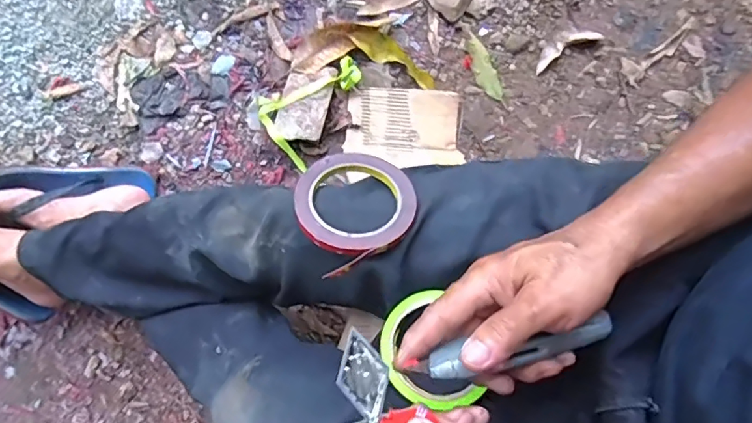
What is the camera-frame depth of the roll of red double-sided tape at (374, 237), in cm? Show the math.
Edge pixels: (300, 228), (410, 180)
Physical size across the line of sight ≈ 10.5 cm
Size in the image = √((410 - 300)² + (228 - 180)²) = 120 px
Focal length ≈ 500 px
Distance from the camera = focal length · physical size / size in the image = 500 · 10.5 / 120 = 43.8 cm
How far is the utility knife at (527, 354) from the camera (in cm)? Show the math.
Edge pixels: (404, 369), (613, 325)
Physical size across the line of sight ≈ 13.8 cm
Size in the image = √((613 - 404)² + (369 - 325)²) = 214 px
Distance from the camera = focal length · physical size / size in the image = 500 · 13.8 / 214 = 32.2 cm
